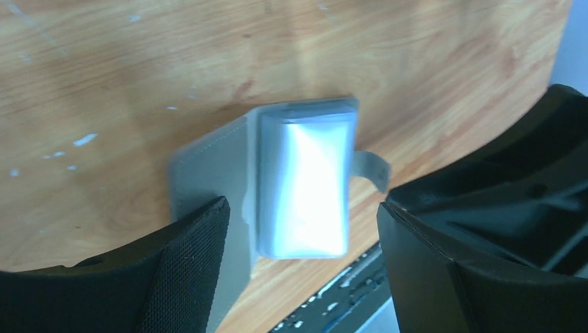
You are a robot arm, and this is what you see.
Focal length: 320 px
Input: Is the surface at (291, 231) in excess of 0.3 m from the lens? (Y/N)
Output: N.
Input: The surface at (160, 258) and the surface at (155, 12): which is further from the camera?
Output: The surface at (155, 12).
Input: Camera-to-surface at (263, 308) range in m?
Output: 0.257 m.
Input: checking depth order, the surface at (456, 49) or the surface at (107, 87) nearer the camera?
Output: The surface at (107, 87).
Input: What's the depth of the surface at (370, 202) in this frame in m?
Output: 0.294 m.
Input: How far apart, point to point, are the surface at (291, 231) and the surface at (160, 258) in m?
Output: 0.124 m.
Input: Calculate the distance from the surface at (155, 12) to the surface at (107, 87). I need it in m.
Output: 0.037 m.
